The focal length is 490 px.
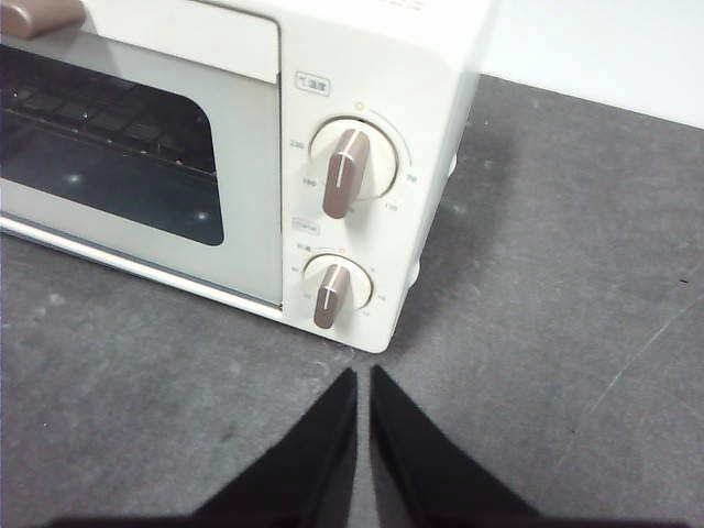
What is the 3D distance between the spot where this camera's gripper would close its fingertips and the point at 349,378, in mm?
14

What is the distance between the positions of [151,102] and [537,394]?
0.881 feet

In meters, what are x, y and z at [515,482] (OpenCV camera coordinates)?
(0.084, 0.119, 0.271)

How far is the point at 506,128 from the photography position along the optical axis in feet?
1.757

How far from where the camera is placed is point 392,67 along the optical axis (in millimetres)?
167

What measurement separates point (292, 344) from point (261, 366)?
0.079 ft

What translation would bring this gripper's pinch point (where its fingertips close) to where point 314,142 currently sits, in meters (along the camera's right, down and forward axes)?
(-0.019, -0.077, 0.073)

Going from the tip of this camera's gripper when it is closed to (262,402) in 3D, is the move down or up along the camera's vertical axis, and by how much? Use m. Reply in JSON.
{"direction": "down", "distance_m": 0.051}

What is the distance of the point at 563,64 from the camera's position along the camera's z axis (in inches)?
23.12

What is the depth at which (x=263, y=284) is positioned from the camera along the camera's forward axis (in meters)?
0.276

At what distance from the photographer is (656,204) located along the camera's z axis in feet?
1.541

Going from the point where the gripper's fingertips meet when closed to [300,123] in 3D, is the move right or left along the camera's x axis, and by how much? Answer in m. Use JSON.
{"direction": "left", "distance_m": 0.024}

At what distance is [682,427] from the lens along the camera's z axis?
0.306 metres

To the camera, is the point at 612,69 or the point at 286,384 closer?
the point at 286,384

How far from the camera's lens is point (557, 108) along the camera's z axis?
22.82 inches

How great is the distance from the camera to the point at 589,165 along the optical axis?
503mm

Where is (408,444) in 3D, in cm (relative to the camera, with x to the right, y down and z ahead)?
(0.8, 3.0, 8.3)

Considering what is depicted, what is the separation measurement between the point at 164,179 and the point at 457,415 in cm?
20.8

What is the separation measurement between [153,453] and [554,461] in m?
0.218

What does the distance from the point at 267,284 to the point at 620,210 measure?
0.346m

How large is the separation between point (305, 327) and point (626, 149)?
0.432m

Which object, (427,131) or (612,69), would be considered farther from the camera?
(612,69)

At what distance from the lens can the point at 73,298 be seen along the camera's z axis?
319 mm

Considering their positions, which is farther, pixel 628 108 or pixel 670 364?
pixel 628 108

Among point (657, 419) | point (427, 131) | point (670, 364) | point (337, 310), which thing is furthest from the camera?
point (670, 364)

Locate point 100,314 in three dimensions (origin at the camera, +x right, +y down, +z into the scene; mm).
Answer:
(-163, 32, 313)

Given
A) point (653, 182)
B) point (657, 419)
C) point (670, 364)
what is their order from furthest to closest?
point (653, 182)
point (670, 364)
point (657, 419)
